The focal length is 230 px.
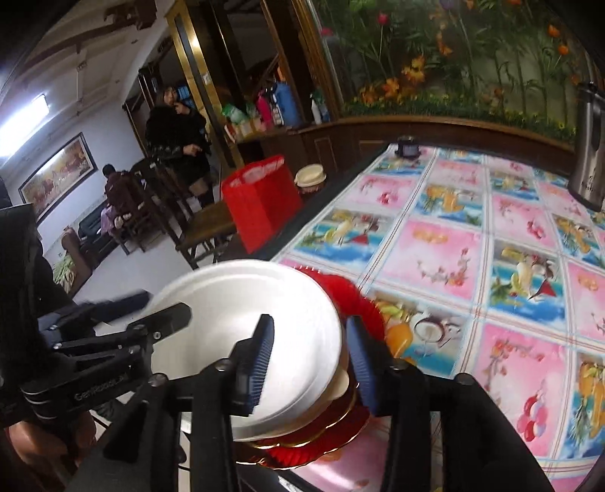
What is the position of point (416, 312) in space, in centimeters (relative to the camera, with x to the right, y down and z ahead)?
(11.6, 5.7, 22.8)

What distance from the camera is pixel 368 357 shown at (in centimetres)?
8.5

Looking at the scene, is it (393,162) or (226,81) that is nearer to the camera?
(393,162)

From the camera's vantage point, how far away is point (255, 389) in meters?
0.075

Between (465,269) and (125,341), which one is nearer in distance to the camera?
(125,341)

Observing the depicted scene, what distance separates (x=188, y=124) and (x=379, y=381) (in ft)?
6.434

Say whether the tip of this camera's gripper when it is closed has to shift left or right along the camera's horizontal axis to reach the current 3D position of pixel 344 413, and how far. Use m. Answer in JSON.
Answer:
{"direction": "right", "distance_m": 0.025}

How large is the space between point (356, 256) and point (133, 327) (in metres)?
0.279

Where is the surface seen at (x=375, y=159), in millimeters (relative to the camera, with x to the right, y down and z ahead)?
(181, -272, 573)

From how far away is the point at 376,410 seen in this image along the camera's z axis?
65 millimetres

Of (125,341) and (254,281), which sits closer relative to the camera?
(125,341)

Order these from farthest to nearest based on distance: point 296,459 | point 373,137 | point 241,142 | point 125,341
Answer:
point 241,142
point 373,137
point 296,459
point 125,341

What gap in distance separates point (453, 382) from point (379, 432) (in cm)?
12.8

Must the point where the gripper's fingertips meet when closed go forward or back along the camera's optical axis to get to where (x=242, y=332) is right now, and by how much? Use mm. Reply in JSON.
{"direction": "forward", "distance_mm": 57}

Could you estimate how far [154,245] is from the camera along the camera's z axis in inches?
99.19

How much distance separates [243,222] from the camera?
694mm

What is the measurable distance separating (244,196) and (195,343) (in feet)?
1.730

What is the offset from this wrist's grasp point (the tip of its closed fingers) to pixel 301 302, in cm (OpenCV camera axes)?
(-0.6, -0.5, 3.9)

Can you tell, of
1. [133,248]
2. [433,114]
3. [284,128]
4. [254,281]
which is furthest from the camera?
[133,248]

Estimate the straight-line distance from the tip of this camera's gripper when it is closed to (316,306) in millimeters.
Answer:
25

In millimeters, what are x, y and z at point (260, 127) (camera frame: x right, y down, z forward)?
(-428, -1163, 1776)

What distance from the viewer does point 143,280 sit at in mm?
1971

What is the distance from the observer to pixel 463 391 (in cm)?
5.9

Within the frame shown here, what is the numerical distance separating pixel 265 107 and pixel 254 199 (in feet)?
5.033

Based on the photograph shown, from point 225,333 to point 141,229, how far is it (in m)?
3.330

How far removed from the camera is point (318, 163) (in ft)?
4.968

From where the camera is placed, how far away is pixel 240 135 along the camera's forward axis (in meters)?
1.732
